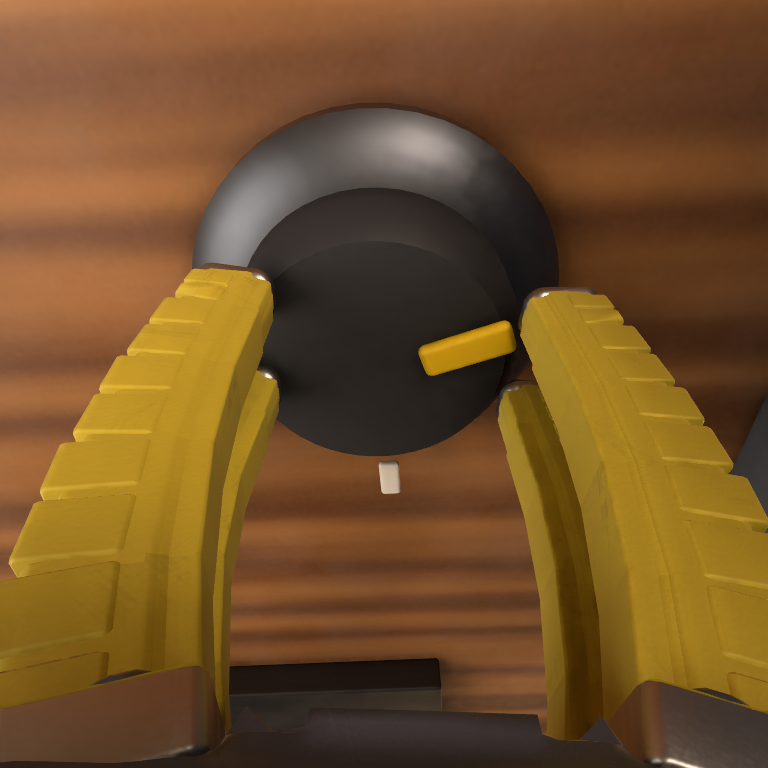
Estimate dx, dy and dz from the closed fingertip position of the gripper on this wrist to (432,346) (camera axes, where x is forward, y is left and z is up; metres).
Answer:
(-0.002, -0.010, 0.003)

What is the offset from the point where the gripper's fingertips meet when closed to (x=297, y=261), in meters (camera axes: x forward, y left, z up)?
(-0.010, 0.025, 0.024)

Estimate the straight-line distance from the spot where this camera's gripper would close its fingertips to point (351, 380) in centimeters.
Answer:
1.6

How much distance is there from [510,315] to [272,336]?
67 millimetres

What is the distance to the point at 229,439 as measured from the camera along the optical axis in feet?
0.322

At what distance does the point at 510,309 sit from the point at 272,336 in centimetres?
6.7

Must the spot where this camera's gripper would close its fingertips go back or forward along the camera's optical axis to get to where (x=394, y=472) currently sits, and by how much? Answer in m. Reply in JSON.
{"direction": "forward", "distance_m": 0.066}

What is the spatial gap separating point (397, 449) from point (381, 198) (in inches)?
3.14

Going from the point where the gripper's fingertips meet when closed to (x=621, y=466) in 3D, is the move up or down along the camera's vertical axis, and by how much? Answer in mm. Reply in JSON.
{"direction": "down", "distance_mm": 21}

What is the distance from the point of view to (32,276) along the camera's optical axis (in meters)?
0.185

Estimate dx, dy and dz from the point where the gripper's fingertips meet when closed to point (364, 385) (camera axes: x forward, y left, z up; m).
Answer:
(0.010, 0.009, -0.008)

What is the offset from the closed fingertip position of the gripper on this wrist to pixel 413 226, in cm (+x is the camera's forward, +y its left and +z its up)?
(-1.1, -0.5, 3.3)

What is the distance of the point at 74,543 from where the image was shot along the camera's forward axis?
0.067 metres

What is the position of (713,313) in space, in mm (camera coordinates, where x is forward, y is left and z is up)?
(195, -121, 26)

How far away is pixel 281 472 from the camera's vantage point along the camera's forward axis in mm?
245

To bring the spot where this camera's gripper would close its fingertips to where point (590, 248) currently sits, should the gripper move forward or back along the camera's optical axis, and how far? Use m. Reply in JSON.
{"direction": "forward", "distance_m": 0.033}

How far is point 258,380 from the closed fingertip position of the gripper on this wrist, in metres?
0.038

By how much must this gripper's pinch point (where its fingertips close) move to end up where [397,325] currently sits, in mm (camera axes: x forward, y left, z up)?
(-3, -1, 8)

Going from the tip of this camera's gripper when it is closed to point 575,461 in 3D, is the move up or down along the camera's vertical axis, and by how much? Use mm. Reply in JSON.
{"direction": "down", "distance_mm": 22}

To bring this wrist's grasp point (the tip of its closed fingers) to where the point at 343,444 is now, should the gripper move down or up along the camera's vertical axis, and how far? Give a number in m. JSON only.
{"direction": "down", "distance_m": 0.027}
